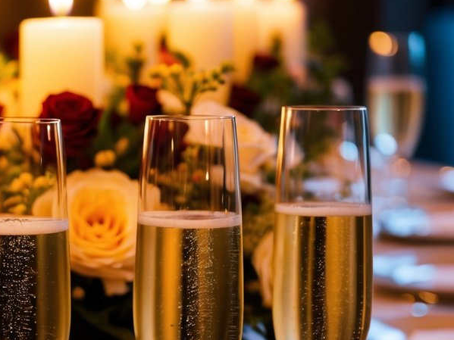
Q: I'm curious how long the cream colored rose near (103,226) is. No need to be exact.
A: 7 cm
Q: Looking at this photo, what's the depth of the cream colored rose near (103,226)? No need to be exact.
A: 94 cm
